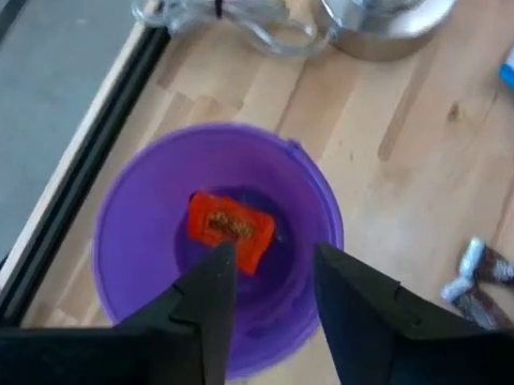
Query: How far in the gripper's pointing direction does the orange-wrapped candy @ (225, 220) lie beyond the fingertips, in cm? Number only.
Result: 17.7
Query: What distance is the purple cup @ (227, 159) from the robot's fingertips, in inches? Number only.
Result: 6.2
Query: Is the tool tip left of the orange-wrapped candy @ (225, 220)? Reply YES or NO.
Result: NO
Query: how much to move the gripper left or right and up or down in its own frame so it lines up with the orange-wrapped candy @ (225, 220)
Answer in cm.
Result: left by 2.7 / down by 6.7
